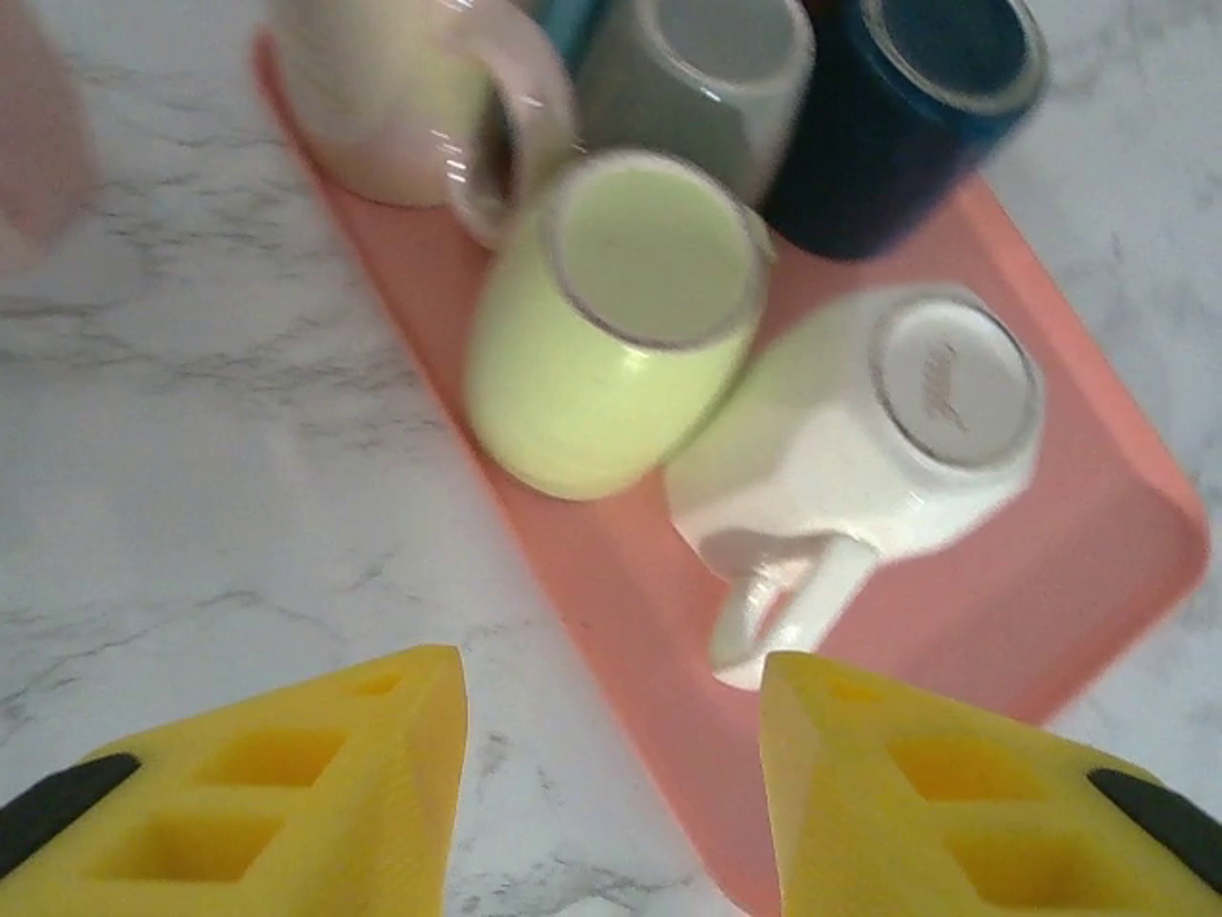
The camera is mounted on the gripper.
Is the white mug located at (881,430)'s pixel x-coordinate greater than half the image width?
yes
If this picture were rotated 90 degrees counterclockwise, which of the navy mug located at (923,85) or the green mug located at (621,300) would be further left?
the navy mug
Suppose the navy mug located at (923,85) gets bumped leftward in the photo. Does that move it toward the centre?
yes
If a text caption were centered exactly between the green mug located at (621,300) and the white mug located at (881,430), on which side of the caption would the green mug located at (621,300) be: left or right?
left
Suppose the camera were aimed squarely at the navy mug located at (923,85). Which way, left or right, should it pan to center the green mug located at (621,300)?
left
